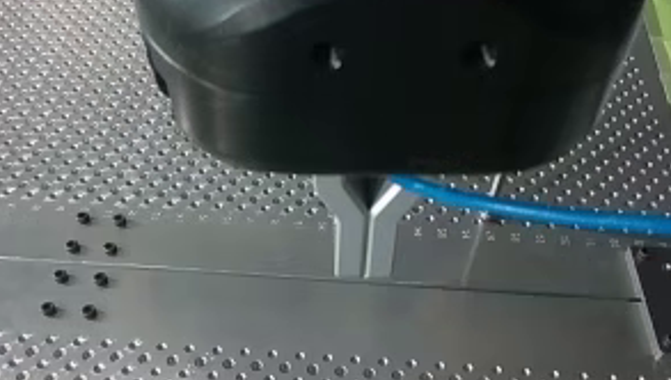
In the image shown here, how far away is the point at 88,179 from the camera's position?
0.602 meters

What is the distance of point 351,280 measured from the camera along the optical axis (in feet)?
1.763

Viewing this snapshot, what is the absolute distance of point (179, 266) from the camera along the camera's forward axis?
542 millimetres

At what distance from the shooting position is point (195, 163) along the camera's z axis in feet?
2.044

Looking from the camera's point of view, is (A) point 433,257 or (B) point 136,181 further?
(B) point 136,181

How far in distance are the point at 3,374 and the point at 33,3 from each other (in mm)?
471

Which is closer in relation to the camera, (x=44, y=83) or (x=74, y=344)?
(x=74, y=344)

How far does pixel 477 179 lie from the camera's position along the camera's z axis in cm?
62.1

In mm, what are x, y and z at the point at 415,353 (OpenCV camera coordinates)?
(58, 118, 499)

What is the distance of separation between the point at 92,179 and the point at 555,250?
15.58 inches

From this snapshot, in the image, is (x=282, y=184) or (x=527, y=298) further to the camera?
(x=282, y=184)

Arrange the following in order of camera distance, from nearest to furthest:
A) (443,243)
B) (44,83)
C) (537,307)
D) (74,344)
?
1. (74,344)
2. (537,307)
3. (443,243)
4. (44,83)

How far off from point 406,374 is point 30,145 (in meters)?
0.395

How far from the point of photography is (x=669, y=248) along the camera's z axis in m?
0.571

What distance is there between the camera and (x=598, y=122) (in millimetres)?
681

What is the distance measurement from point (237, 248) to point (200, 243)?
0.099ft

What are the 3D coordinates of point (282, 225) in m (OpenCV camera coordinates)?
(-0.044, 0.030, 0.577)

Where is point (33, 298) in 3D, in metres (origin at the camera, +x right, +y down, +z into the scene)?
(-0.228, 0.082, 0.515)

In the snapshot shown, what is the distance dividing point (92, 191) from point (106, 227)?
46mm

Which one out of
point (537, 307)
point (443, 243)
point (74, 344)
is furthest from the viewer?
point (443, 243)

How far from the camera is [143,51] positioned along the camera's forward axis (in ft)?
2.404

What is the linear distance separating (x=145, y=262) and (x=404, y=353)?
0.702 feet

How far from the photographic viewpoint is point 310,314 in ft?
1.697
